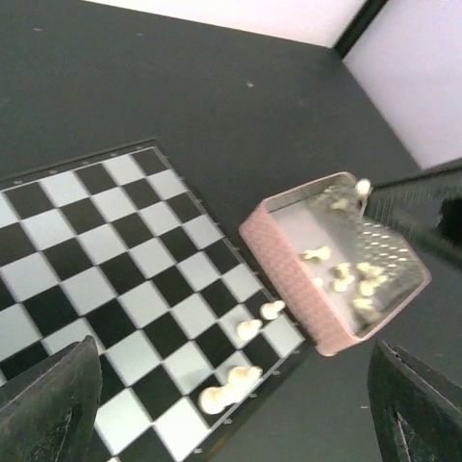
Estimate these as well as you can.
[INFO] lateral gap from the gripper to the pink tray @ (310, 303): Right 2.9 in
[INFO] the board @ (100, 245) sideways correction: Left 4.7 in
[INFO] TCP approach offset of the pink tray @ (310, 303): 9.3 in
